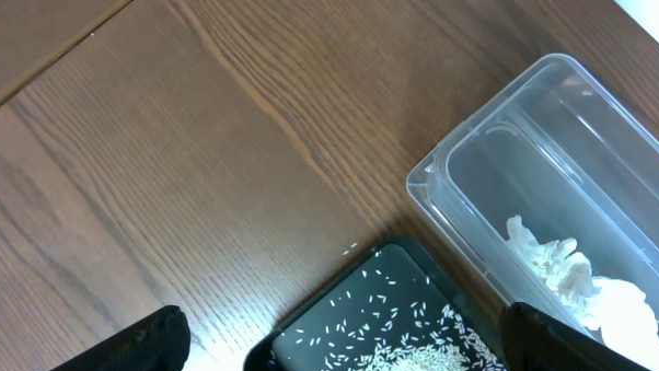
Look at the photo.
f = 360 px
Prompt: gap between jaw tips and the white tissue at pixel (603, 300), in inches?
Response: 12.0 in

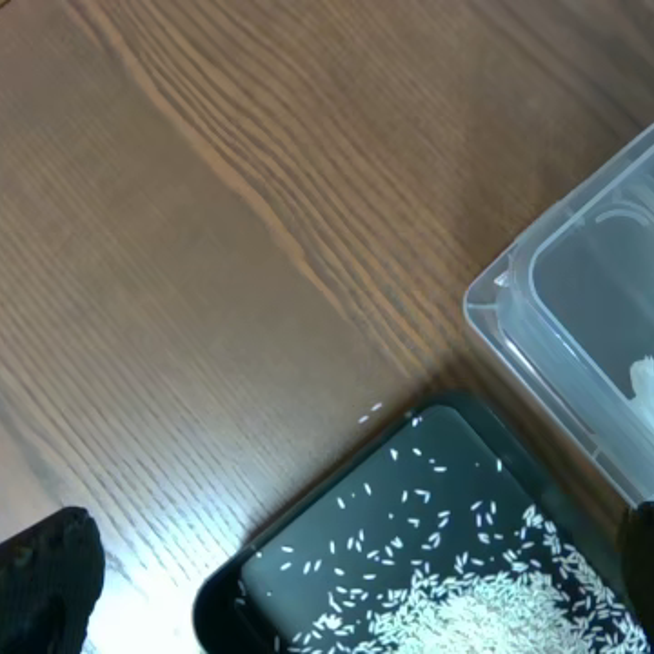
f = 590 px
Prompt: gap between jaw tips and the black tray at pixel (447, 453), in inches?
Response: 9.8 in

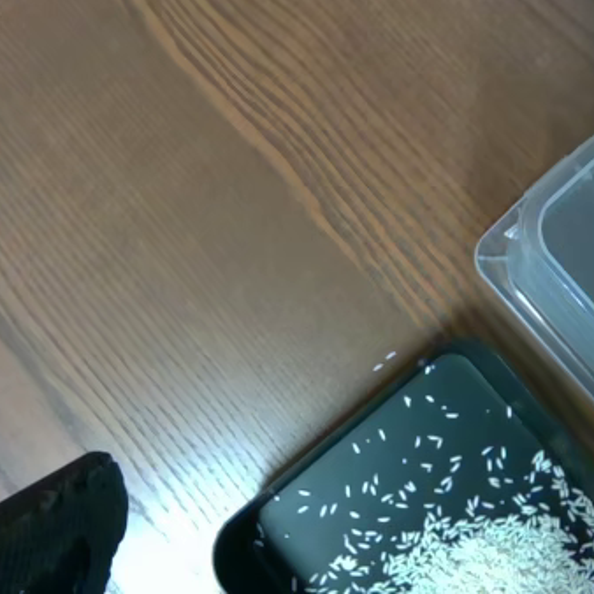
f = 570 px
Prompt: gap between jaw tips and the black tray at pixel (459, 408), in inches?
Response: 9.8 in

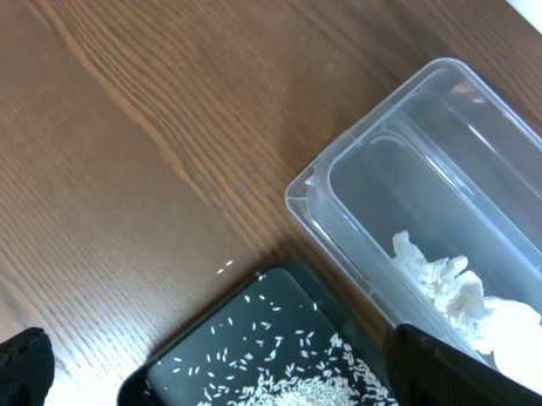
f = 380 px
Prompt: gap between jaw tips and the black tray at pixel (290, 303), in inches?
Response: 9.9 in

